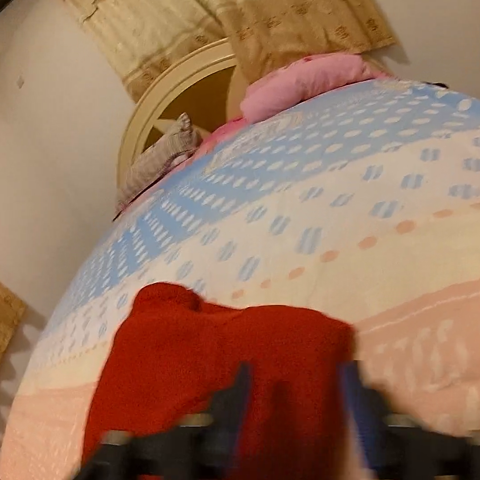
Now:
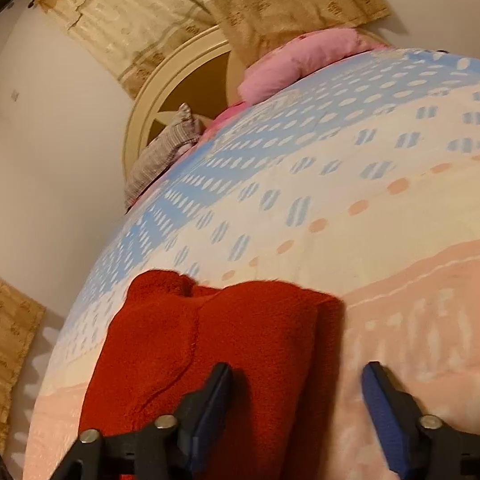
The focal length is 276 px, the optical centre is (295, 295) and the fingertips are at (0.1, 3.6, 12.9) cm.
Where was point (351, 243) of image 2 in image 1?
[362, 276]
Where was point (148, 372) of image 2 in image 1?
[165, 380]
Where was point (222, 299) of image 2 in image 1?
[245, 319]
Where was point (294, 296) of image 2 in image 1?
[320, 323]
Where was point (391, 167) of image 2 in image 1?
[398, 208]
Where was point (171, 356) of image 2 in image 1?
[191, 367]
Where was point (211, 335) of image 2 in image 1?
[234, 352]
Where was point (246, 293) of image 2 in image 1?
[271, 316]
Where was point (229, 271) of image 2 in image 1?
[239, 290]
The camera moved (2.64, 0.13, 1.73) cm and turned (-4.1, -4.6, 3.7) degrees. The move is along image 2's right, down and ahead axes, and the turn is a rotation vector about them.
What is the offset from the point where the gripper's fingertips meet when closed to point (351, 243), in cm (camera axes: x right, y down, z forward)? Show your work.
Same point in image 1: (362, 276)
Lens distortion: small
With the camera's turn undone = (362, 276) rotated by (4.1, 4.6, -3.7) degrees = (385, 250)
Parallax in x = 385 - 351 = 34 px
Pixels from centre = 385 - 295 = 90 px
Depth = (focal length * move right - pixels from centre * move ahead) / parallax = (276 * 2.64 - 90 * 1.73) / 34 = (728.64 - 155.7) / 34 = 572.94 / 34 = 16.9 cm
Right of the camera = (x - centre x) * depth / focal length = (351 - 295) * 16.9 / 276 = 3.4 cm
Down from the camera = (y - centre y) * depth / focal length = (243 - 295) * 16.9 / 276 = -3.2 cm
Offset = (right, down, depth) - fingertips = (3.4, -3.2, 16.9) - (0.1, 3.6, 12.9) = (3.3, -6.8, 4.0) cm
If I closed now, would that point be between the fingertips? no
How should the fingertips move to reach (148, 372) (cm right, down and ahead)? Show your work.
Same point in image 1: (165, 380)
Lens distortion: too large to triangulate
Estimated depth ≈ 13.9 cm
Right of the camera ≈ -8.5 cm
Down from the camera ≈ 4.4 cm
Offset = (right, down, depth) - fingertips = (-8.5, 4.4, 13.9) - (0.1, 3.6, 12.9) = (-8.6, 0.8, 1.0) cm
If I closed now, would that point be between the fingertips? no
